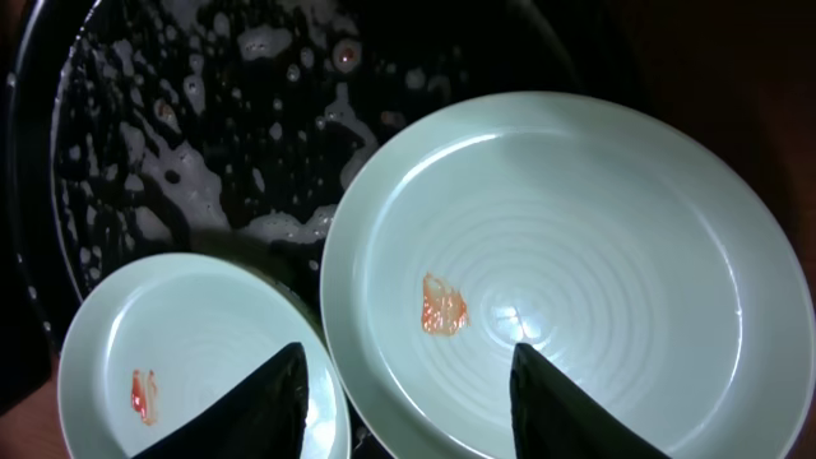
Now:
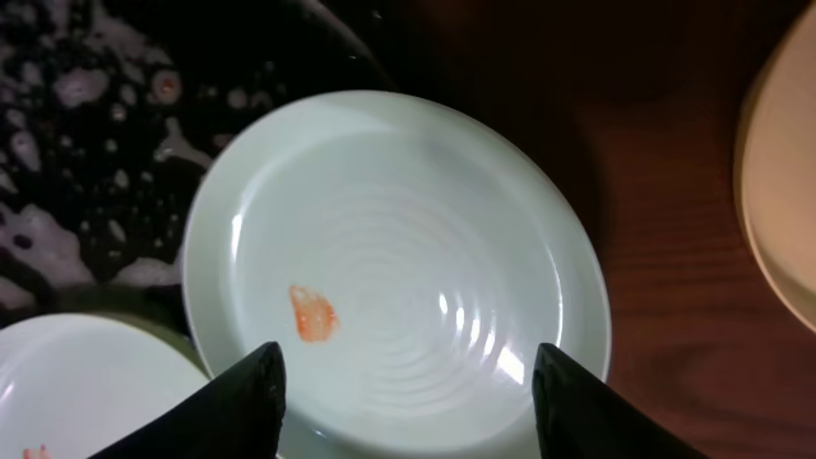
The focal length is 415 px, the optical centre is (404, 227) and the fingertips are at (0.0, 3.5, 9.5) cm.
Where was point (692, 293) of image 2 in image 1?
out of view
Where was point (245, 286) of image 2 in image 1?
[378, 271]
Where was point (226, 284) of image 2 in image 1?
[360, 268]
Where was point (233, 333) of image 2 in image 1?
[358, 314]
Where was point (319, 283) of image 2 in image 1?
[457, 278]
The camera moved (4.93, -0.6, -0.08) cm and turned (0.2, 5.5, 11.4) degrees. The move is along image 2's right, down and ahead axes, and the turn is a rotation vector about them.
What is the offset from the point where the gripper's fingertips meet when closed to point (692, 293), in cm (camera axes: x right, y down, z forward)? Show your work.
Same point in image 1: out of view, so can't triangulate
Estimated depth ≈ 18.8 cm
Right of the camera ≈ 13.2 cm
Down from the camera ≈ 3.0 cm
From the fingertips = (right, down, depth) − fingertips = (13.2, 3.0, 18.8) − (0.0, 3.5, 9.5) = (13.2, -0.5, 9.3) cm
If I closed now, would that point be between the fingertips? no
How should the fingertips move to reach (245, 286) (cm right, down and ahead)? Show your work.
Same point in image 1: (378, 271)
Lens distortion: small
Without the rotation = (378, 271) rotated by (-0.2, -5.5, -11.4) degrees = (347, 281)
Disparity in x = 347 − 245 = 102 px
Pixels from centre = 347 − 404 = -57 px
Depth = (focal length × move right − pixels from centre × move ahead) ÷ disparity = (415 × 4.93 − (-57) × (-0.08)) ÷ 102 = (2045.95 − 4.56) ÷ 102 = 2041.39 ÷ 102 = 20.0 cm
Right of the camera = (x − centre x) × depth ÷ focal length = (245 − 404) × 20.0 ÷ 415 = -7.7 cm
Down from the camera = (y − centre y) × depth ÷ focal length = (286 − 227) × 20.0 ÷ 415 = 2.8 cm
From the fingertips = (right, down, depth) − fingertips = (-7.7, 2.8, 20.0) − (0.0, 3.5, 9.5) = (-7.7, -0.7, 10.5) cm
If I closed now, would that point be between the fingertips? no
